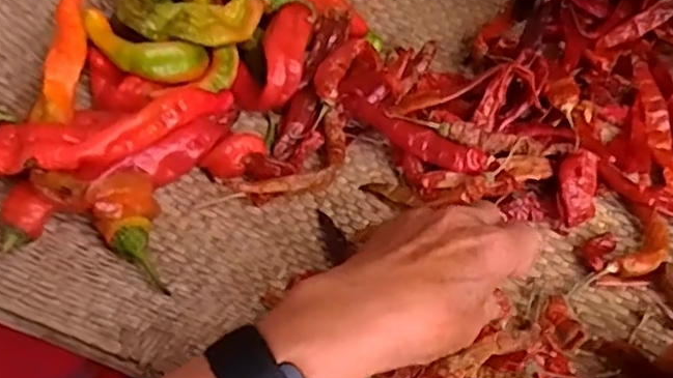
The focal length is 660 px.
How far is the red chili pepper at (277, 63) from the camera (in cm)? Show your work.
Edge pixels: (296, 1), (259, 112)
Real size ≈ 7.9 cm
Size in the image = sqrt((296 - 259)^2 + (112 - 1)^2) = 117 px
Distance from the camera = focal length * real size / size in the image = 660 * 7.9 / 117 = 44.6 cm
